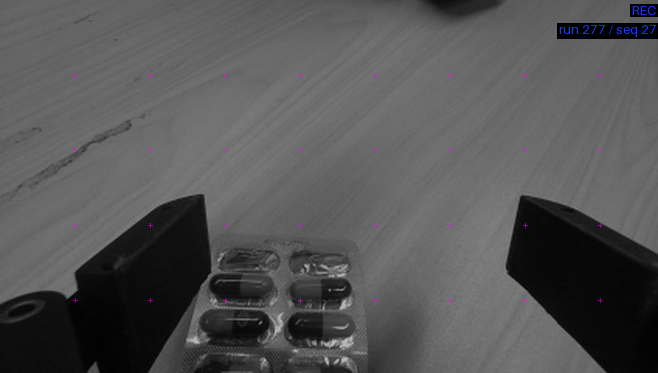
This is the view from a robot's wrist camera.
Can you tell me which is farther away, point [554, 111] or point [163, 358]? point [554, 111]
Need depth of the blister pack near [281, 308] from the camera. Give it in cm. 11.1
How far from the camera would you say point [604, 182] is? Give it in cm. 16.6
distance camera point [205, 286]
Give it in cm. 11.4
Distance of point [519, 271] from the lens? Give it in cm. 7.7
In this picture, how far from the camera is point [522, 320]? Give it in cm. 12.9
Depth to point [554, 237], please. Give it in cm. 6.7
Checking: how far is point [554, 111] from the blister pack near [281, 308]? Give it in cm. 18.3
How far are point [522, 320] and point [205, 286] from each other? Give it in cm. 11.9
